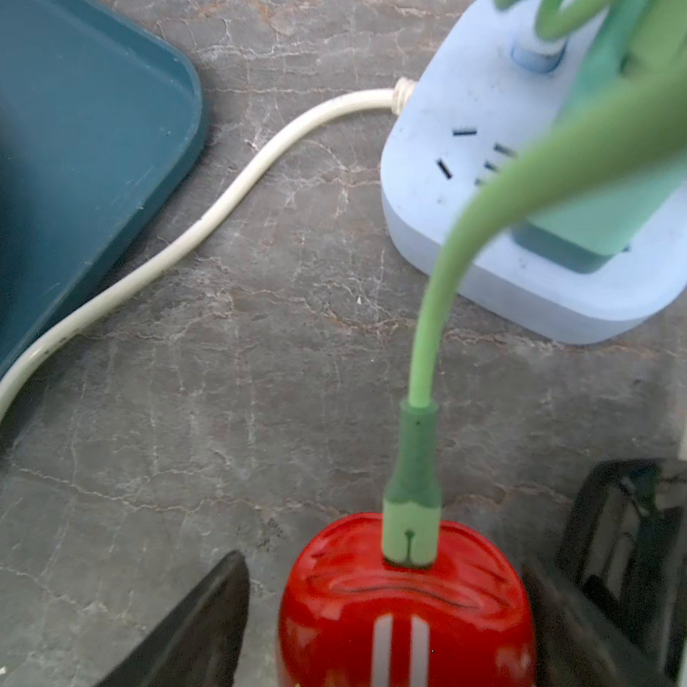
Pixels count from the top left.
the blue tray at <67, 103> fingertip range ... 8.5 in
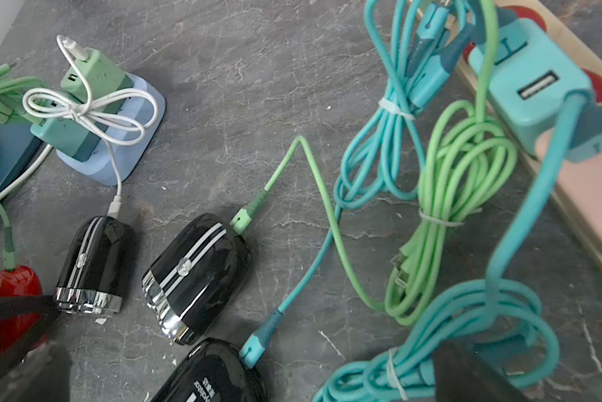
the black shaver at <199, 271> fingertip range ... 5.5 in
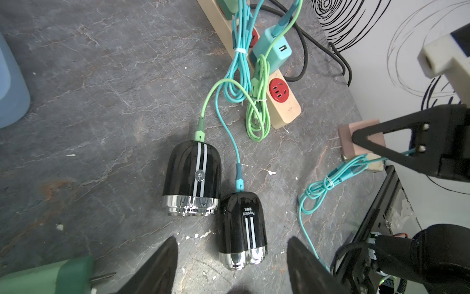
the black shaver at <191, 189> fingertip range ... 2.7 in
